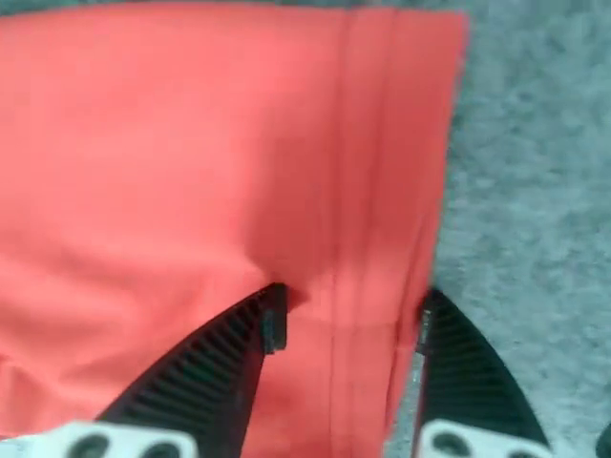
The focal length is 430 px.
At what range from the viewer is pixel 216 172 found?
11.0 centimetres

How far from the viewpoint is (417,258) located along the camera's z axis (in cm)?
11.4

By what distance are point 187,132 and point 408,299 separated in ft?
0.24

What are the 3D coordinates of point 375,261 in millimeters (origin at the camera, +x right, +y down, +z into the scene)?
(16, 9, 115)

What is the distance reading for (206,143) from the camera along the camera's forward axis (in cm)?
10.7

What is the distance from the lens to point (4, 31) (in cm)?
10.2

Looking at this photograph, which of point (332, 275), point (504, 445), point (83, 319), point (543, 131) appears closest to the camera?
point (504, 445)

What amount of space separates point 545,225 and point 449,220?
0.080 feet

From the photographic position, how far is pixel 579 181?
103mm

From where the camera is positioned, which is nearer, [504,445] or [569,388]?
[504,445]

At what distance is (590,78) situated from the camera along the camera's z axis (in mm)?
90

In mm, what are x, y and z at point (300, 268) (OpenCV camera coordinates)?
(-4, 11, 122)

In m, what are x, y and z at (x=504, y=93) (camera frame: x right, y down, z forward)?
(0.041, -0.029, 0.093)

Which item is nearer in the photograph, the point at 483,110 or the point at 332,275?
the point at 483,110

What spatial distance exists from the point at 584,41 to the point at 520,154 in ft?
0.08

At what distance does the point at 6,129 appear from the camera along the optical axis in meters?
0.11

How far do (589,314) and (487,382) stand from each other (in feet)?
0.19

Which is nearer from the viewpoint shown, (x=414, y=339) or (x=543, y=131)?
(x=543, y=131)

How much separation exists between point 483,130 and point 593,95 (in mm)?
23

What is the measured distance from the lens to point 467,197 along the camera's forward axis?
10.8cm

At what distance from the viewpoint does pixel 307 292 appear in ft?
0.41

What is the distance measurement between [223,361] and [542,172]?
86 millimetres

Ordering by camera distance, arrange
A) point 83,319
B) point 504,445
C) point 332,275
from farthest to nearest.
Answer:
point 83,319 → point 332,275 → point 504,445
